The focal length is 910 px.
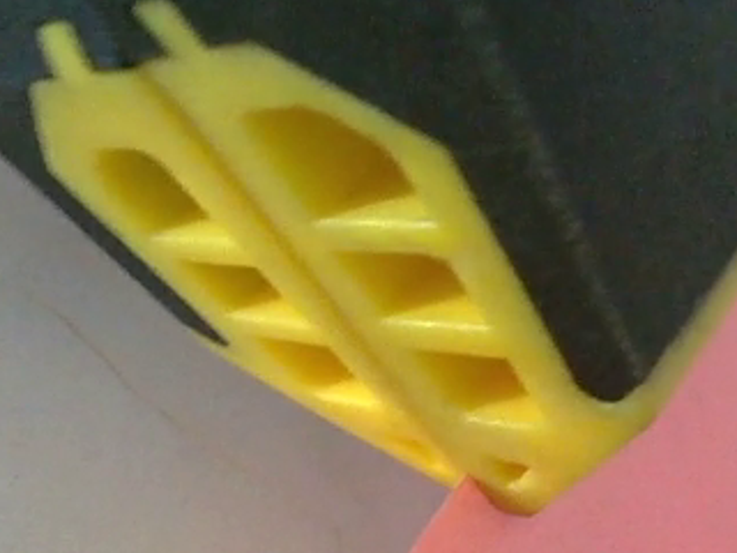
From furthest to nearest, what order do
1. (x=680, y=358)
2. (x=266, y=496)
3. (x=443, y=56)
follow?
(x=266, y=496)
(x=680, y=358)
(x=443, y=56)

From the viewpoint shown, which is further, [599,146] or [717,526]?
[717,526]

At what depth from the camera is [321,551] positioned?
12.6cm

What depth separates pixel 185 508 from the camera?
124 mm

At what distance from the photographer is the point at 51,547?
116 mm

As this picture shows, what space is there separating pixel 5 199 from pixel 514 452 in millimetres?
96

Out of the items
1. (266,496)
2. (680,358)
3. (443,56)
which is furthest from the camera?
(266,496)

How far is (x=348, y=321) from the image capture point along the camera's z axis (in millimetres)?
71

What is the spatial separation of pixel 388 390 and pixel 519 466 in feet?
0.050

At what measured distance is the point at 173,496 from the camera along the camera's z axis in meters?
0.124

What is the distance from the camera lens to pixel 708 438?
15.7 centimetres

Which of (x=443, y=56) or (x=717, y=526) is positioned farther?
(x=717, y=526)

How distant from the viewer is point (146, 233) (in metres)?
0.077

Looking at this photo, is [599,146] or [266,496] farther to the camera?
[266,496]

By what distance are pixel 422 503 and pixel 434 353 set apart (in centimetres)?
6.9

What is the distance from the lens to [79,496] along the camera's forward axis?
0.120 meters

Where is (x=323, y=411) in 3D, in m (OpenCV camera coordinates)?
(-0.005, 0.014, 0.093)

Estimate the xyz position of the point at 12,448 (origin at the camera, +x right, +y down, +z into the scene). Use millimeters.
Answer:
(-47, 23, 121)

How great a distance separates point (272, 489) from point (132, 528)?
0.79 inches

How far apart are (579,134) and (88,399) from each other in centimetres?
9.7

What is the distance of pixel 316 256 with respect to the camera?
6.4 cm

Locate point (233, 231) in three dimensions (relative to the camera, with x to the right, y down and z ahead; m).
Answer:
(-0.010, -0.003, 0.068)
